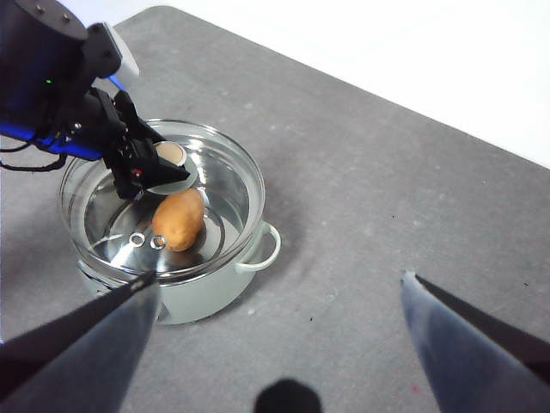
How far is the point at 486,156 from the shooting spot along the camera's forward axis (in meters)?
0.77

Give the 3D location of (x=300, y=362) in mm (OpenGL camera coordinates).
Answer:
(25, -209, -516)

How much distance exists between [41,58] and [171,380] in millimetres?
389

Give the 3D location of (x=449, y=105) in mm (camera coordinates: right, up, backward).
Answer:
(342, 203, -793)

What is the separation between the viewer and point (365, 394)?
498 mm

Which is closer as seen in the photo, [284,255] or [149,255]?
[149,255]

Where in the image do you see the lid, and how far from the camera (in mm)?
(219, 176), 552 mm

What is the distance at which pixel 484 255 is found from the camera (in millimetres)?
634

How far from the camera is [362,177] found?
0.72 metres

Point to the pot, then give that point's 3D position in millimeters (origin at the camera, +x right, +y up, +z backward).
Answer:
(207, 296), at (-90, -110, -469)

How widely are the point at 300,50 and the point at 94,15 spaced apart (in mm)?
497

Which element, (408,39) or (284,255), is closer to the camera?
(284,255)

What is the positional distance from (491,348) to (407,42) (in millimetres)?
780

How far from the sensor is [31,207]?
62.8 cm

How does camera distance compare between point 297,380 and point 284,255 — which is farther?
point 284,255

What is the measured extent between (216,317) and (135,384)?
127 mm

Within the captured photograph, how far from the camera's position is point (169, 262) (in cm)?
52.1

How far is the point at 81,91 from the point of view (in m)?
0.34

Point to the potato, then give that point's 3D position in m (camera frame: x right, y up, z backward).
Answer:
(179,219), at (-0.136, -0.019, -0.512)

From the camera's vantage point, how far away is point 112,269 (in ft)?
1.43
